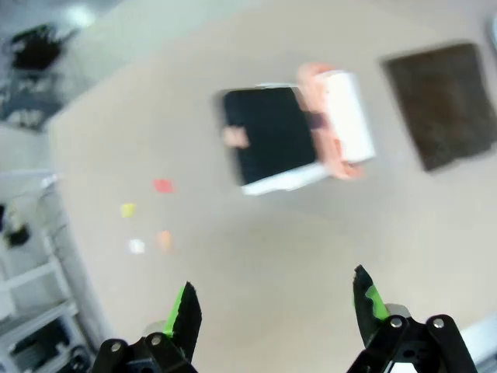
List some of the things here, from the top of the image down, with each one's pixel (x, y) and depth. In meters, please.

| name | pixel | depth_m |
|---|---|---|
| brown cloth | [449, 114] | 0.302 |
| black notebook | [278, 134] | 0.236 |
| red paper piece | [161, 185] | 0.401 |
| yellow paper piece | [127, 210] | 0.417 |
| orange paper piece | [165, 240] | 0.406 |
| white paper piece | [137, 246] | 0.418 |

